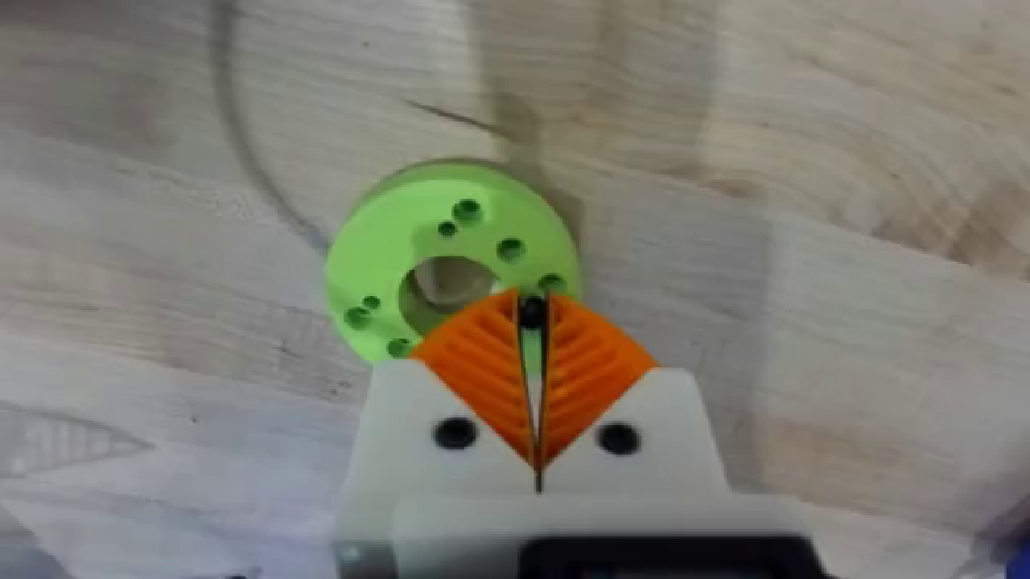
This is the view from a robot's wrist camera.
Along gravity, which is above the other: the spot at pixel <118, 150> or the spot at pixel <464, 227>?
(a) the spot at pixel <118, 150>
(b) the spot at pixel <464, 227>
(b)
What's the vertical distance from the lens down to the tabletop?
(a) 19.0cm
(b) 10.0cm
(a)
